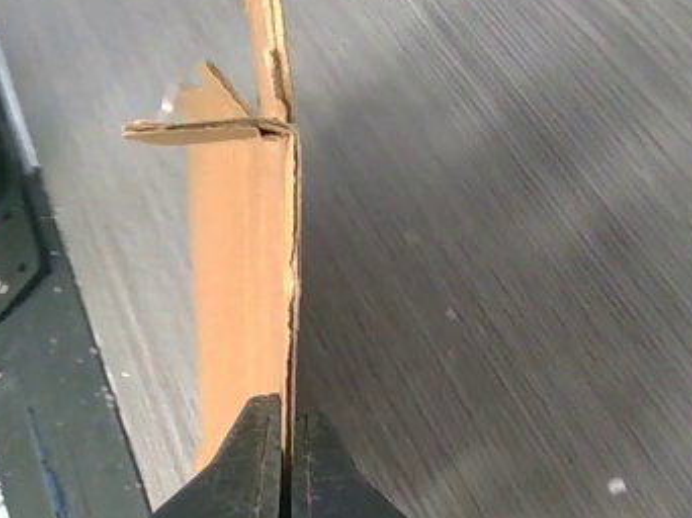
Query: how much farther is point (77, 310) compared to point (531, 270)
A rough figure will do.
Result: 142 millimeters
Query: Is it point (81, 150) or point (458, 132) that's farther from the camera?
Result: Point (81, 150)
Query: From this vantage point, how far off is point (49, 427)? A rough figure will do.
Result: 407 millimeters
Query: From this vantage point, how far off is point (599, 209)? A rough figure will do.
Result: 259 millimeters
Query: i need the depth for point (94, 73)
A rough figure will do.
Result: 445 millimeters
